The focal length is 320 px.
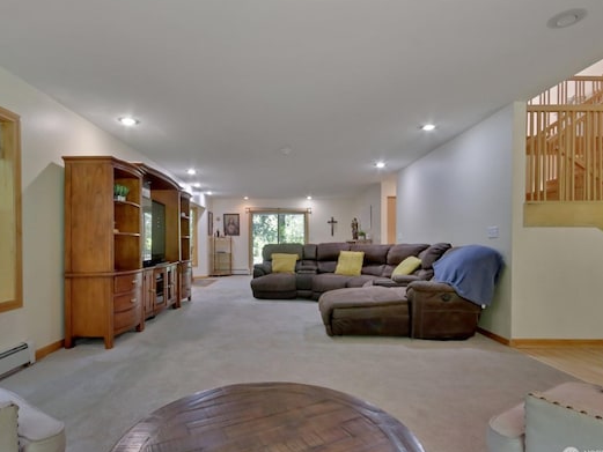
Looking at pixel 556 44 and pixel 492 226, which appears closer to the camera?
pixel 556 44

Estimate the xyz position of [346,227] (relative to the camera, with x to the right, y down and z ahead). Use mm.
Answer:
(1447, 40, 10707)

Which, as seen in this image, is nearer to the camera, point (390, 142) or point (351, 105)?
point (351, 105)

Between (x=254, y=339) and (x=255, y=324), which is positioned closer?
(x=254, y=339)

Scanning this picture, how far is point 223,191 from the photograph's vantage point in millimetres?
8767

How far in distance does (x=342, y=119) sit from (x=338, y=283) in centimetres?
292

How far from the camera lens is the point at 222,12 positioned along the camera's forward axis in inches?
74.1

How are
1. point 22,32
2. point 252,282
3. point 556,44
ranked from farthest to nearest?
point 252,282, point 556,44, point 22,32

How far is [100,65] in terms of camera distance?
237 centimetres

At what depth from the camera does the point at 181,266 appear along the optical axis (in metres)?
5.16

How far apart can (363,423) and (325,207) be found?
974cm

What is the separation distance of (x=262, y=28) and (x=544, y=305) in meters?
3.64

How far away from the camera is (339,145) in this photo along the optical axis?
467 centimetres

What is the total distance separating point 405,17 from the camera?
2.01m

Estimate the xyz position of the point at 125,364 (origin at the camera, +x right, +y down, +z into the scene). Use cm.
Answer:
(-150, 118, 260)

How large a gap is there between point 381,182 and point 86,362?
6.68 metres

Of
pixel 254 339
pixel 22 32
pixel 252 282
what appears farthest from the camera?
pixel 252 282

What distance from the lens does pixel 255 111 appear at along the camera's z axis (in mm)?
3373

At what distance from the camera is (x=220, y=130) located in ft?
12.8

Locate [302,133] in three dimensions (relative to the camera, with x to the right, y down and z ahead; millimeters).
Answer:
(0, -1183, 4119)

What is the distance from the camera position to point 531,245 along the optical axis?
3.40 meters

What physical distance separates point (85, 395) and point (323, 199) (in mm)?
9091

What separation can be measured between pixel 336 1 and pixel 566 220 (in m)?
3.12
